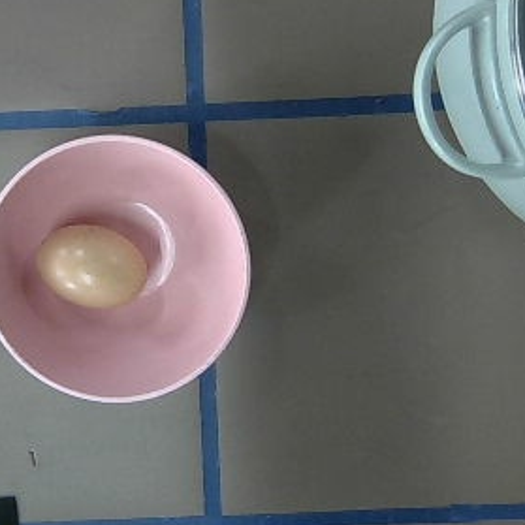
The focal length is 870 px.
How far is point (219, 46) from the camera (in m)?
0.465
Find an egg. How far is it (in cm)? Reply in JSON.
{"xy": [91, 266], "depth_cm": 44.5}
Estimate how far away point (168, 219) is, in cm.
47.0
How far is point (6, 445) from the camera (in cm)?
49.9
